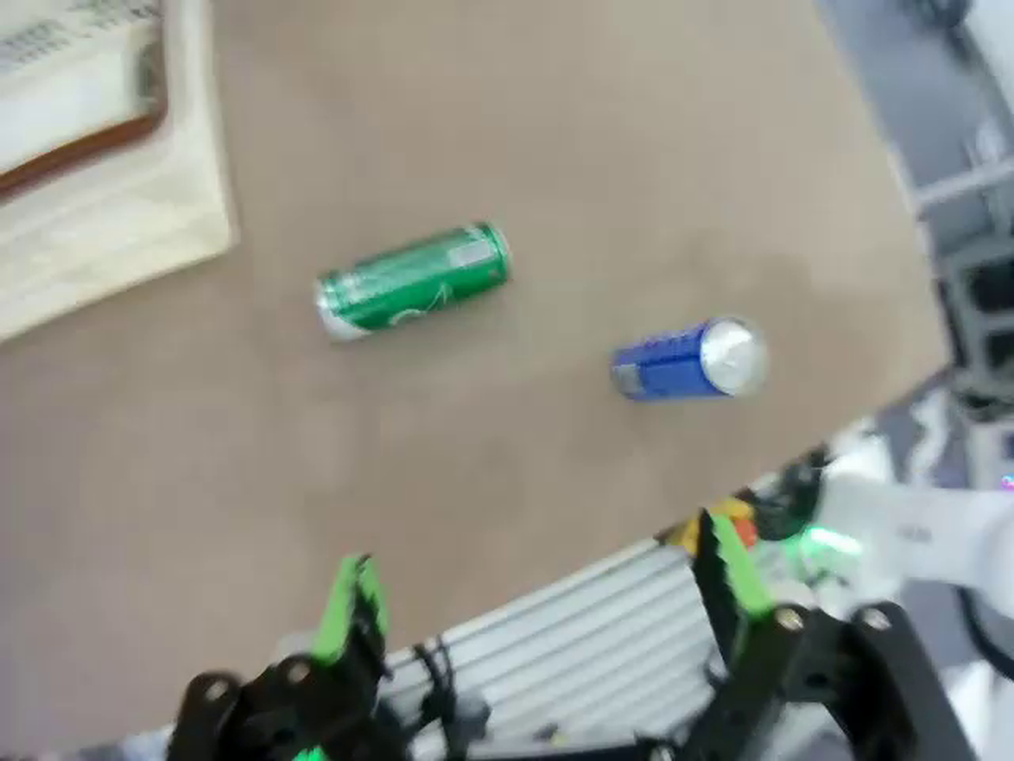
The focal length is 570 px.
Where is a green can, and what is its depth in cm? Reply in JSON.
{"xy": [403, 284], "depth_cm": 37.4}
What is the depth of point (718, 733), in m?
0.08
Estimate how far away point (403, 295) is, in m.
0.37
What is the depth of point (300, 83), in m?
0.41
